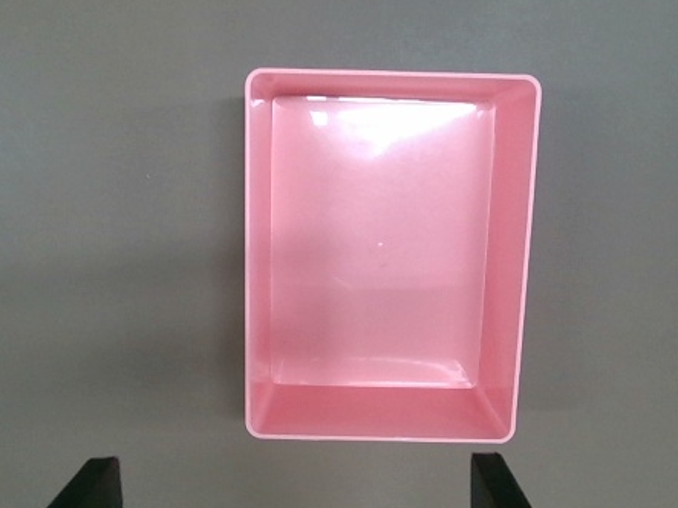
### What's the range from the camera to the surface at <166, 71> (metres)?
0.568 m or so.

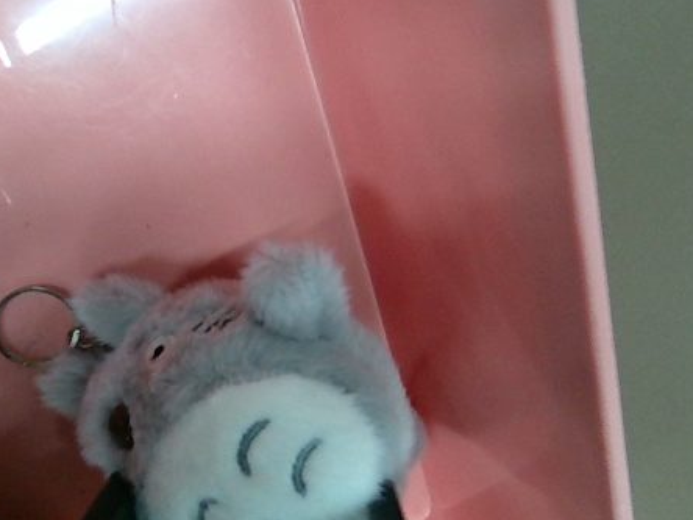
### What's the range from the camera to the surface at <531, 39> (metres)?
0.093 m or so.

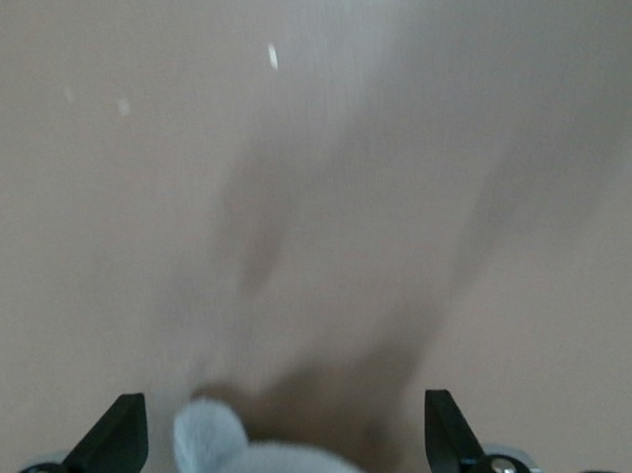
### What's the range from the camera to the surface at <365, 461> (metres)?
0.225 m or so.

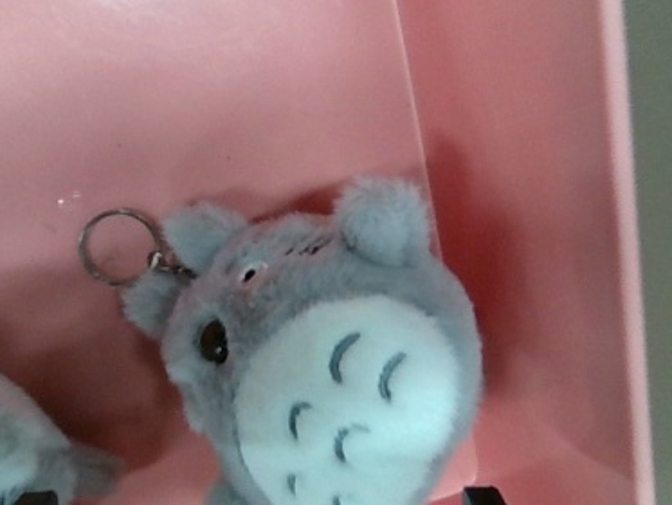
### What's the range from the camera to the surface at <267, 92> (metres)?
0.209 m or so.

